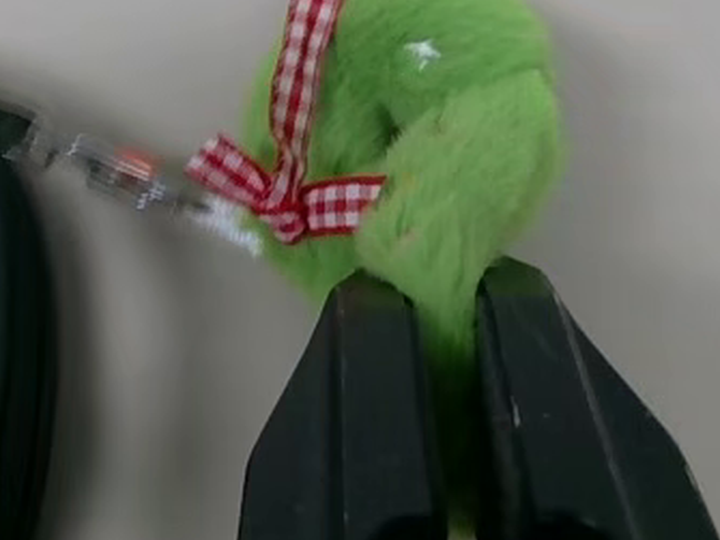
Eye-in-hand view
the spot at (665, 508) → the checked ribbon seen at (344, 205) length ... 4.7 centimeters
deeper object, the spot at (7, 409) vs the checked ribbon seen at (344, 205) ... the spot at (7, 409)
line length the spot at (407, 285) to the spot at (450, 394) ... 1.1 centimeters
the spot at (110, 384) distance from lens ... 12.7 centimeters
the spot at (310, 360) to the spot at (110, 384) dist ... 6.3 centimeters
